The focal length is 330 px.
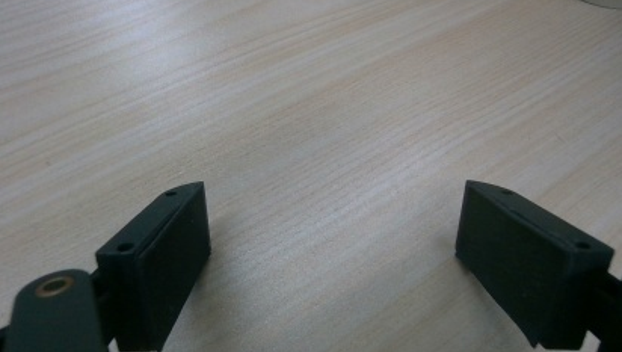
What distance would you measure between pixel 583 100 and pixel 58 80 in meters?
0.221

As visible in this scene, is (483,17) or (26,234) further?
(483,17)

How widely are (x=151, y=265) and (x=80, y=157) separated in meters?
0.082

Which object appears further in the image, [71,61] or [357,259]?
[71,61]

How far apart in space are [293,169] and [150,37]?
0.099 metres

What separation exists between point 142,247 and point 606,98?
179 mm

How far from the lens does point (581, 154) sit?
0.404 feet

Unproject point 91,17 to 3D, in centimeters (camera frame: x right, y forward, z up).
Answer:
(-10.7, 15.8, 7.7)

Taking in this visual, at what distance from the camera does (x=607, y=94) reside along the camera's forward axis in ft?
0.455

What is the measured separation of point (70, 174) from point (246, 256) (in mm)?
72

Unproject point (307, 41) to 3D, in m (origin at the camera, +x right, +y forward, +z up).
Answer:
(-0.002, 0.152, 0.062)

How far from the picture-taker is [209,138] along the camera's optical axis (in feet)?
0.406

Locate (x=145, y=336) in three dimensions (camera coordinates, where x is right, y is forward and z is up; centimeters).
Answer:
(-3.2, 6.3, -3.1)

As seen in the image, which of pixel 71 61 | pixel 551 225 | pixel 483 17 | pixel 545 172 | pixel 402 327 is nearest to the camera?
pixel 551 225

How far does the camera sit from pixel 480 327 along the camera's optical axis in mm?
93

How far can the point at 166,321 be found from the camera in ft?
0.223

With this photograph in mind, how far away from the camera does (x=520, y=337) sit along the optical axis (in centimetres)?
9.2

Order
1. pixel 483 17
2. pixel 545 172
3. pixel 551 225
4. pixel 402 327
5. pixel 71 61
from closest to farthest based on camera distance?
pixel 551 225, pixel 402 327, pixel 545 172, pixel 71 61, pixel 483 17

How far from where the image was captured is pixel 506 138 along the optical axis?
0.415 feet

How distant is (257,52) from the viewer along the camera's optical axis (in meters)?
0.147

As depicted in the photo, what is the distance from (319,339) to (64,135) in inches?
4.67

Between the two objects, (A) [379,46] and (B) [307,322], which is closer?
(B) [307,322]

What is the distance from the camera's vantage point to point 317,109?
0.132 m
